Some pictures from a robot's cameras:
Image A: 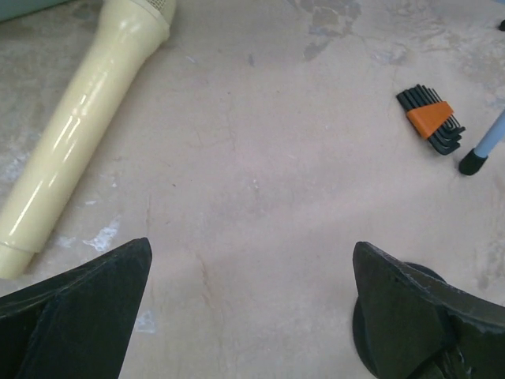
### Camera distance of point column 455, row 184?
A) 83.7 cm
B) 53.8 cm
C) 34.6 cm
C

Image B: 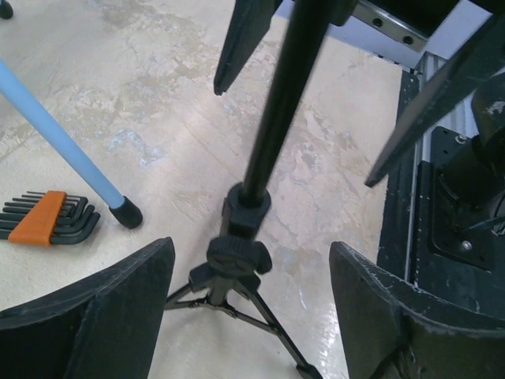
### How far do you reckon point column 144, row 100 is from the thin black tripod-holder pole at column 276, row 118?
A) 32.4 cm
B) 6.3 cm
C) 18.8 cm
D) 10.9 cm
A

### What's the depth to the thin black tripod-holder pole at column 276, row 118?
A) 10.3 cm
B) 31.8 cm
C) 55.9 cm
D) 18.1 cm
A

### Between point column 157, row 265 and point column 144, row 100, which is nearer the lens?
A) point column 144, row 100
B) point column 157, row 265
B

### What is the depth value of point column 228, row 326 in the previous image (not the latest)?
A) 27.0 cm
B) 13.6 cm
A

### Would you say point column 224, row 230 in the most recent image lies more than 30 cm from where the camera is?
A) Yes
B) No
B

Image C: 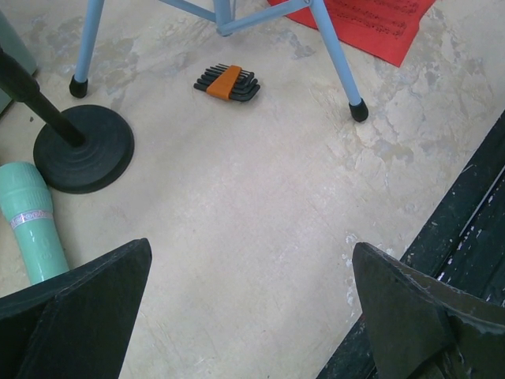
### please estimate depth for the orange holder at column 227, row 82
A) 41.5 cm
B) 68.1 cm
A

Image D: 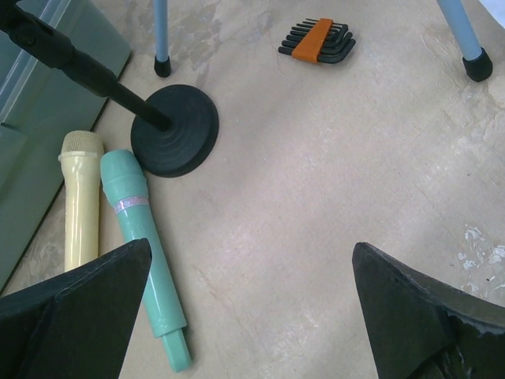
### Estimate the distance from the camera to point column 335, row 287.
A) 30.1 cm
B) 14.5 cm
A

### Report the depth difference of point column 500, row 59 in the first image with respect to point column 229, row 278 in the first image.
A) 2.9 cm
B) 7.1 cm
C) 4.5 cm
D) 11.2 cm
D

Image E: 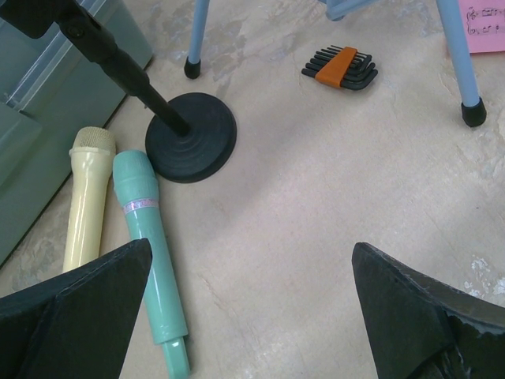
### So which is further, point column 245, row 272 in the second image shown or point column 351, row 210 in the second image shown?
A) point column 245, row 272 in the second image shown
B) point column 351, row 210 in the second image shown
B

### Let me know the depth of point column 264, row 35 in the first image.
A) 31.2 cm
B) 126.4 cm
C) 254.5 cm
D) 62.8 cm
A

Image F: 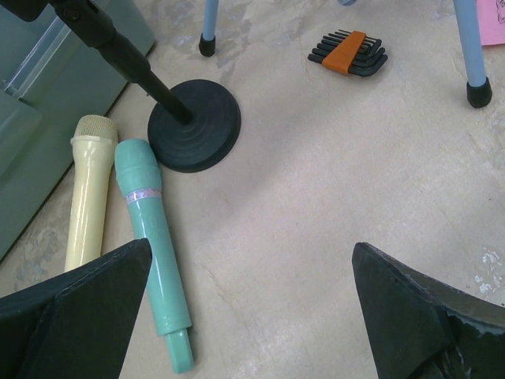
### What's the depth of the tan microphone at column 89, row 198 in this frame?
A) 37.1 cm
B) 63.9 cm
A

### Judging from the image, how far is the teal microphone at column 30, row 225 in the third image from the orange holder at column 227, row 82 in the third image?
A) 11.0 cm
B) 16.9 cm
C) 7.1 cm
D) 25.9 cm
D

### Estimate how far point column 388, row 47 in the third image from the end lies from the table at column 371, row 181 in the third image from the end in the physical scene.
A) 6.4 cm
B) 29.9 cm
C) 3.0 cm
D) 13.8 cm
D

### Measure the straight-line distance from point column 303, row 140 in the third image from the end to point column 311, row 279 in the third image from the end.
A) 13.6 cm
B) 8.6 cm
A

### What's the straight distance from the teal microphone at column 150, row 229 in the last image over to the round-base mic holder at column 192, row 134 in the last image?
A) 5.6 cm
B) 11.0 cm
B

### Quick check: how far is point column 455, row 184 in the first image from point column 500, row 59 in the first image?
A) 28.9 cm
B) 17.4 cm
B

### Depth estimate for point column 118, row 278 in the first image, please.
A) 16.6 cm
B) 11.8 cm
B

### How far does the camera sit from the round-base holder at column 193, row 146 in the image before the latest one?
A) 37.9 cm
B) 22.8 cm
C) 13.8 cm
A

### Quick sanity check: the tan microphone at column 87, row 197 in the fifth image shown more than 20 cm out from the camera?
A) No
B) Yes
B

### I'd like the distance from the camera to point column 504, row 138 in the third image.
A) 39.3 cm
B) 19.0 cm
A

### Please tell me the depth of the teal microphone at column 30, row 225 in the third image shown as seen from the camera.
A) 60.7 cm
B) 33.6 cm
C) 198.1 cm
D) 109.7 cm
B

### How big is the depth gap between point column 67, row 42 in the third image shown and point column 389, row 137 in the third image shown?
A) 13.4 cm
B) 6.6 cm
B

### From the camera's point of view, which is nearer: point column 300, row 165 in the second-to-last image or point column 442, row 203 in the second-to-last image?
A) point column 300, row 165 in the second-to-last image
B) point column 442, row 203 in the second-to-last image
B

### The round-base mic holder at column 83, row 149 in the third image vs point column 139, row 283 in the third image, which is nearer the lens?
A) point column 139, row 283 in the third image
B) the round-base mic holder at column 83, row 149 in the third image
A

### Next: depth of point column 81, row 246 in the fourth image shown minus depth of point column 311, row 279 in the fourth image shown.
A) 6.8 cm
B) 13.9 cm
A

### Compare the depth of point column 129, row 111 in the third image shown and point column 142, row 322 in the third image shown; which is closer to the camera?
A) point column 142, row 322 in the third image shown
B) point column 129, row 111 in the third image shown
A

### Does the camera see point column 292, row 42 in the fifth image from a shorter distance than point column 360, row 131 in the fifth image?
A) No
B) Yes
A

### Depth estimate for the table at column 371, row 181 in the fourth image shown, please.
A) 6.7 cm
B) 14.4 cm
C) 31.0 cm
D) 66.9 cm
C

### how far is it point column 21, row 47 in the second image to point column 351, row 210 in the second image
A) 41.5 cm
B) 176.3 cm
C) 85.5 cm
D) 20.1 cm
A

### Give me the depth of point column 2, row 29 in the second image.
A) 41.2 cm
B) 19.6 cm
A

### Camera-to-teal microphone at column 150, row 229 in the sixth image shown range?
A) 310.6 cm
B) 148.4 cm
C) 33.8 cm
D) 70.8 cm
C

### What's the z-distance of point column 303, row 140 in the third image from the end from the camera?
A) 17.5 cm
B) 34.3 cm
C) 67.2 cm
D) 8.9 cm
B

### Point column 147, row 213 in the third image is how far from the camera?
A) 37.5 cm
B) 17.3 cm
A

